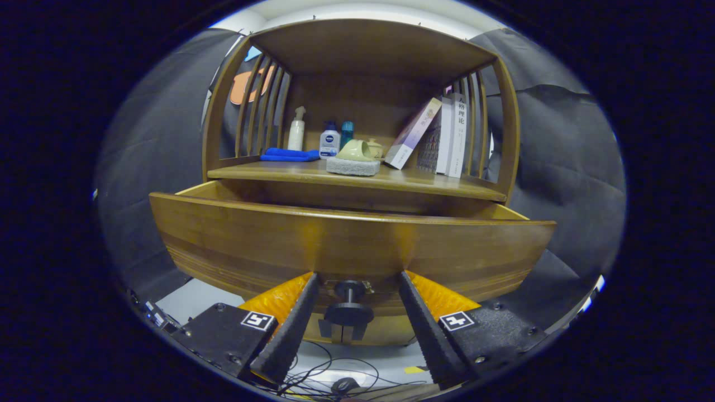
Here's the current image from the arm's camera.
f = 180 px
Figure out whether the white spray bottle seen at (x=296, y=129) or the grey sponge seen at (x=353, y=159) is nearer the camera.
The grey sponge

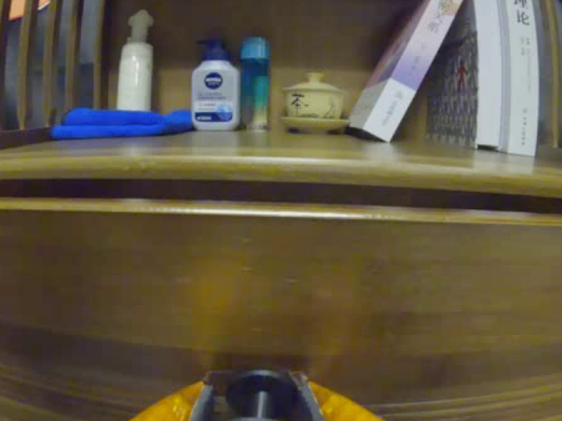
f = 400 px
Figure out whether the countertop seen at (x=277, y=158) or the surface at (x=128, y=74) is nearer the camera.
The countertop seen at (x=277, y=158)

